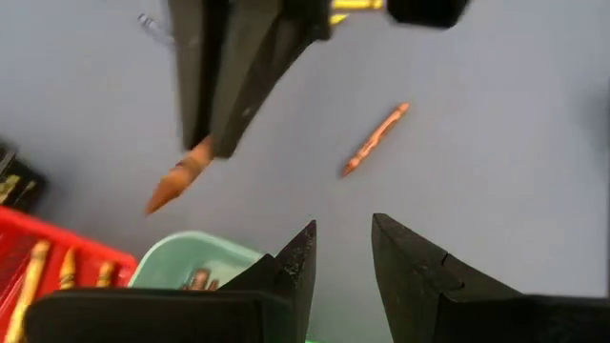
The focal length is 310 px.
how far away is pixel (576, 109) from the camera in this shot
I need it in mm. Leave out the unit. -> 295
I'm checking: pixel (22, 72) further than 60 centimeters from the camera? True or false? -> false
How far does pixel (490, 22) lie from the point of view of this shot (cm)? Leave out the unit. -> 31.7
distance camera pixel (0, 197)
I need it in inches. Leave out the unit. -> 8.1
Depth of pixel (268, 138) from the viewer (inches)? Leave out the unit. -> 10.6
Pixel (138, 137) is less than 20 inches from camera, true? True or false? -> true
